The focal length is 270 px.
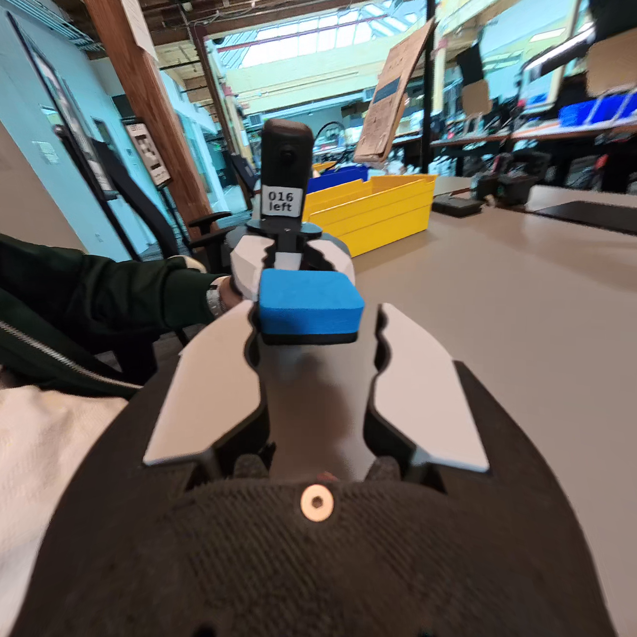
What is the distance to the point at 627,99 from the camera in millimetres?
1311

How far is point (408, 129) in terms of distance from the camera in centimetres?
463.2

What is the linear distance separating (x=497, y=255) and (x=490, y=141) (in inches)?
94.88

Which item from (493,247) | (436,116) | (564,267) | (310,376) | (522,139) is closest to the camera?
(310,376)

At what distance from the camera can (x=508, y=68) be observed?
4940 millimetres

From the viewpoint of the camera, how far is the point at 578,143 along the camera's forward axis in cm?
157.8

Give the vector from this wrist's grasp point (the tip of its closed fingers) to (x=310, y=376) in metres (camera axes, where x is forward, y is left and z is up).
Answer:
(0.125, 0.008, -0.066)

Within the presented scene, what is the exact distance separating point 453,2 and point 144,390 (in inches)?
310.74

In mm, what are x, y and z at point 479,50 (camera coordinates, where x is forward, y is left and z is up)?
(1953, -1179, 1958)

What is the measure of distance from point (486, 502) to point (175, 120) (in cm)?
209.7

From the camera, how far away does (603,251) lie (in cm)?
36.1

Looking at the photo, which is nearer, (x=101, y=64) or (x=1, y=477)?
(x=1, y=477)

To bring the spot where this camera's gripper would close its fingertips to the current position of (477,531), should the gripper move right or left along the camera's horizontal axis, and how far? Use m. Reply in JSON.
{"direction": "right", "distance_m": 0.028}

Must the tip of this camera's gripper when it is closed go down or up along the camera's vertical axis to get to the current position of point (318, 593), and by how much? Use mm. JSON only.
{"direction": "down", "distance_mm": 48}

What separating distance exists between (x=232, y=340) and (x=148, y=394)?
0.03 meters

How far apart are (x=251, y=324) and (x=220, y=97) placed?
21.202 feet

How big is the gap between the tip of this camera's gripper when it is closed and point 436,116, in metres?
4.73

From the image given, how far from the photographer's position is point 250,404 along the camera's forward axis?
0.243 ft

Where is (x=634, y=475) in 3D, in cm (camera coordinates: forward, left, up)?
(15.4, -18.2, -9.0)

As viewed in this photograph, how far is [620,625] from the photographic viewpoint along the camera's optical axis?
11.3cm

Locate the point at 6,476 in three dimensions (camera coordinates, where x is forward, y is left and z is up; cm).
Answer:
(16.8, 19.6, -9.9)

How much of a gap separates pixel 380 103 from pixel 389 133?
0.738 ft

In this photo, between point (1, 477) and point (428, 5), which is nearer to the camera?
point (1, 477)

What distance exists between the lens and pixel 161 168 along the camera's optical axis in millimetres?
1469

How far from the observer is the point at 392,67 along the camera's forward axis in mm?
1115

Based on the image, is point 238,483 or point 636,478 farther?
point 636,478

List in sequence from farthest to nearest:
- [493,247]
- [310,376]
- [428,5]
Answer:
[428,5]
[493,247]
[310,376]
